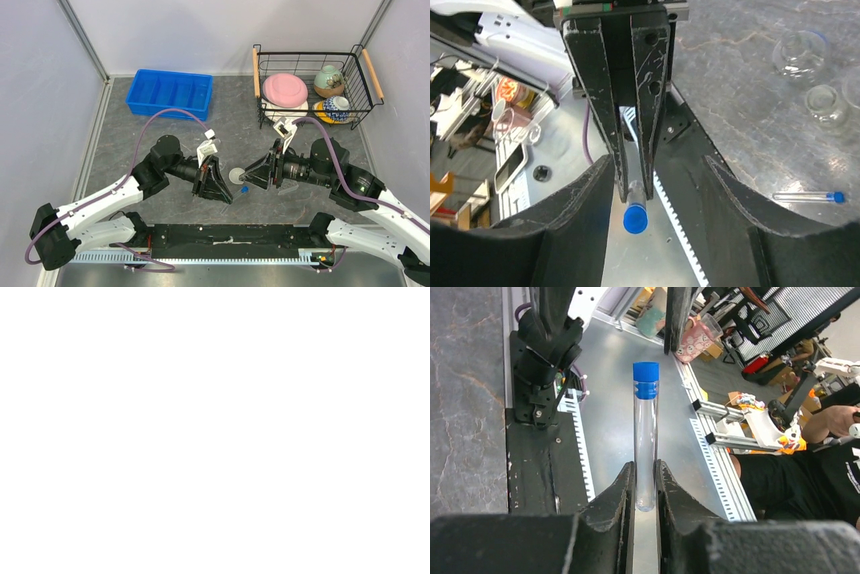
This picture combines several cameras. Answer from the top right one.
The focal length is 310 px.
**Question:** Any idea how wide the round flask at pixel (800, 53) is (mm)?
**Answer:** 81 mm

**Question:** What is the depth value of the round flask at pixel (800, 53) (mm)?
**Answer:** 472 mm

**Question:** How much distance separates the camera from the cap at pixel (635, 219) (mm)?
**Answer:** 163 mm

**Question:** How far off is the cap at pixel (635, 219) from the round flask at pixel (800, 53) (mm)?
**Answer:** 411 mm

